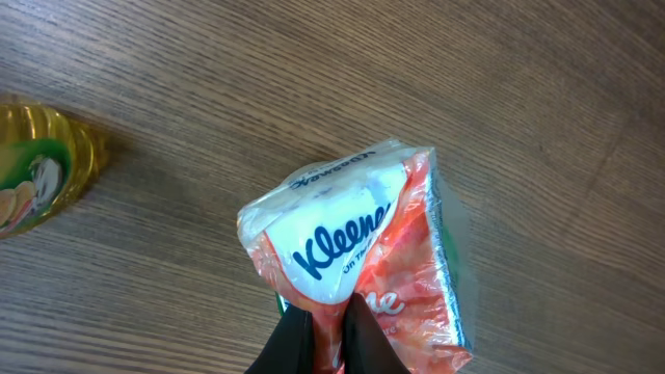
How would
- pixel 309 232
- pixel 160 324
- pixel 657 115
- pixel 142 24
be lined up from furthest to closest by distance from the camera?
pixel 657 115 > pixel 160 324 > pixel 142 24 > pixel 309 232

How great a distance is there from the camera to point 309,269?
0.078 metres

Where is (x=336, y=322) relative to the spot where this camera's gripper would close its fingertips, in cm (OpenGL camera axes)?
(0.2, 0.2, 1.4)

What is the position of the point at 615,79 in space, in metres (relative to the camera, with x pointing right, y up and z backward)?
(0.190, 0.071, -0.221)

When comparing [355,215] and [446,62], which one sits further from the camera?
[446,62]

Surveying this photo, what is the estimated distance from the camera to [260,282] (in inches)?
7.67

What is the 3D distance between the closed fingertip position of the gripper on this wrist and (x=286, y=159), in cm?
10.5

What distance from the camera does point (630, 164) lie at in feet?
0.779

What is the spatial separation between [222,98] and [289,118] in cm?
3.5

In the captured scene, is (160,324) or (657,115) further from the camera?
(657,115)

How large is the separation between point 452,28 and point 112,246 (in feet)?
0.722

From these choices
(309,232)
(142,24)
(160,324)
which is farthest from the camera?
(160,324)

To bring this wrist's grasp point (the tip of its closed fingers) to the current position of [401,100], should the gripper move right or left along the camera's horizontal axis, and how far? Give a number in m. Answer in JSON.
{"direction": "right", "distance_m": 0.042}

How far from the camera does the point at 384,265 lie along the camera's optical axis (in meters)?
0.093

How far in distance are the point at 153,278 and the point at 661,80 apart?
0.348 metres

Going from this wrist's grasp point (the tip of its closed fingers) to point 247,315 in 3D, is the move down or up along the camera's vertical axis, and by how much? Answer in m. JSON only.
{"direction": "down", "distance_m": 0.041}

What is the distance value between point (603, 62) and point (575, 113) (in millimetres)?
36

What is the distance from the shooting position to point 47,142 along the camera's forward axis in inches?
4.98

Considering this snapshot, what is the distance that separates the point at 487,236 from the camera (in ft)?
0.730

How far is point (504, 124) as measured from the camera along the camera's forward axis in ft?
0.687

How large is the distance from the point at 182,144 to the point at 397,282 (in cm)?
13.1

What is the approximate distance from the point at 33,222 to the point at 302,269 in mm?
136

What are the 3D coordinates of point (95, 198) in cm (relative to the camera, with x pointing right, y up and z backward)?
(-11.7, -0.6, -16.7)

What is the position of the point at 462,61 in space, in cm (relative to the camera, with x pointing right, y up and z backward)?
(7.8, 7.3, -19.6)

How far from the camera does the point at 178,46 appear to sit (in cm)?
16.2

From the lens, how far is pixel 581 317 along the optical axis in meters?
0.256

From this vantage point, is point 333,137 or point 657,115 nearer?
point 333,137
